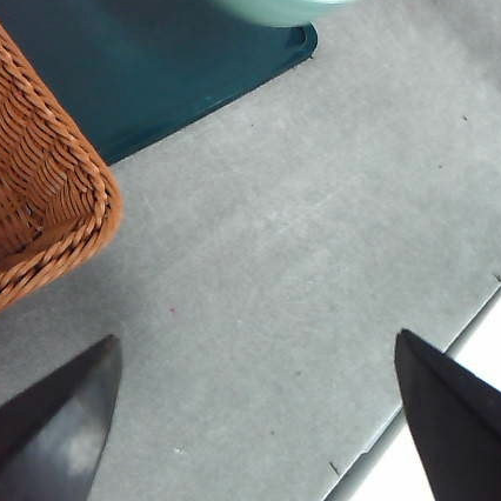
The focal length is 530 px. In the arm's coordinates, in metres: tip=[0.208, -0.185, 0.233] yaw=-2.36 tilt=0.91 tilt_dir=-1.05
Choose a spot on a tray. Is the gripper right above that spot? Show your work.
Tray: at (147, 54)
Going straight down, the gripper lands at: (141, 449)
Error right in the image ≈ -0.028 m
Error up in the image ≈ 0.271 m
Image right, in the arm's axes = (cos(yaw), sin(yaw)) = (cos(-2.36), sin(-2.36)) = (-0.710, -0.704)
Image up, in the arm's axes = (-sin(yaw), cos(yaw)) = (0.704, -0.710)
Move = error right * image right + error up * image up = -0.028 * (-0.710, -0.704) + 0.271 * (0.704, -0.710) = (0.211, -0.173) m
New position = tip + move = (0.208, -0.185) + (0.211, -0.173) = (0.419, -0.358) m
Distance to move = sqrt(0.211^2 + (-0.173)^2) = 0.273 m
Lined up (within 0.02 m)? 0.273 >= 0.02, so no
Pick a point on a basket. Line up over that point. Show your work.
Basket: at (6, 172)
Going straight down, the gripper lands at: (141, 449)
Error right in the image ≈ -0.099 m
Error up in the image ≈ 0.145 m
Image right, in the arm's axes = (cos(yaw), sin(yaw)) = (cos(-2.36), sin(-2.36)) = (-0.710, -0.704)
Image up, in the arm's axes = (-sin(yaw), cos(yaw)) = (0.704, -0.710)
Move = error right * image right + error up * image up = -0.099 * (-0.710, -0.704) + 0.145 * (0.704, -0.710) = (0.172, -0.033) m
New position = tip + move = (0.208, -0.185) + (0.172, -0.033) = (0.380, -0.218) m
Distance to move = sqrt(0.172^2 + (-0.033)^2) = 0.175 m
Already lined up (within 0.02 m)? 0.175 >= 0.02, so no
